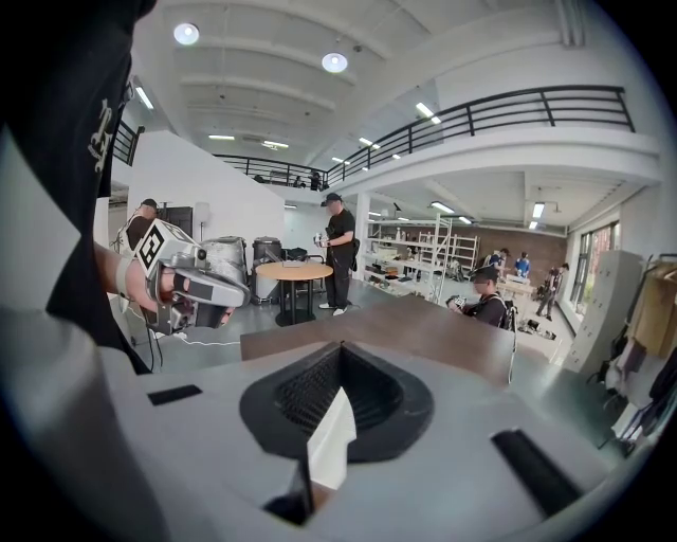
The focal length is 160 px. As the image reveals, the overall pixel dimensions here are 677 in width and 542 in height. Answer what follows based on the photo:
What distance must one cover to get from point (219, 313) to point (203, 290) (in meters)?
0.06

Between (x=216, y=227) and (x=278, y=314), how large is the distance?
2663 millimetres

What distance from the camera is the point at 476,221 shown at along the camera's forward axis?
5.14 meters

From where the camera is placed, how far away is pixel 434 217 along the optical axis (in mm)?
6091

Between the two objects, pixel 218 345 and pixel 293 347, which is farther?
pixel 218 345

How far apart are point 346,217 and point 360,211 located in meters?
2.19

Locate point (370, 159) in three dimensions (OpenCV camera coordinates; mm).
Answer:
(841, -2918, 3956)

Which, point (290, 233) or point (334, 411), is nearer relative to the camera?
point (334, 411)

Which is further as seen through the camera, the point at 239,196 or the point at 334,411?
the point at 239,196

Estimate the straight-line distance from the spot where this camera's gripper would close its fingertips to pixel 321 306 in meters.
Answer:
2.60

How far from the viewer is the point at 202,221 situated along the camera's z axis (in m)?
2.70

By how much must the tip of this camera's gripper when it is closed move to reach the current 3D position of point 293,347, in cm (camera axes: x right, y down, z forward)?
(-17.7, 27.4, 46.3)

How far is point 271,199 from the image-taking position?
12.134ft

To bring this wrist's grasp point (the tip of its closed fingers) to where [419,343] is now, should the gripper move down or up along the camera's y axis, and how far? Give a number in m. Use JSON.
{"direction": "down", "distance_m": 0.303}

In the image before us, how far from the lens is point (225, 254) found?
207.3 cm

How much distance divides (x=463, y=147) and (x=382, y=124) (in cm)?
476.0

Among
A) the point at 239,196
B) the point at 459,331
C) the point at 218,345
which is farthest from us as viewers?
the point at 239,196

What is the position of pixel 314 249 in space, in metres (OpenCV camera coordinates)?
(-1.168, -0.664, 7.127)

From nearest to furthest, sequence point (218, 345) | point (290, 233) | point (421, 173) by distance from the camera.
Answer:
point (218, 345)
point (421, 173)
point (290, 233)

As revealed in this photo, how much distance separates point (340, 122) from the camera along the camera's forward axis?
4.66 metres

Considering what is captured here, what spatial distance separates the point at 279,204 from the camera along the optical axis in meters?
3.84

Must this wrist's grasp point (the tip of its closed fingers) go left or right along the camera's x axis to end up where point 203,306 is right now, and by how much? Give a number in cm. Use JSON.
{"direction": "left", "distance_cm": 19.5}

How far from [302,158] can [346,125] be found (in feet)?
13.88

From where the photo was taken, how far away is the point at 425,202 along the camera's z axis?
4.83 meters

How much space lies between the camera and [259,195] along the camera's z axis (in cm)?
352.3

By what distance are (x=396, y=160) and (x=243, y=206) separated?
140.28 inches

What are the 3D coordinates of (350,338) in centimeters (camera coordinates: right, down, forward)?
(4.4, 32.5, 66.1)
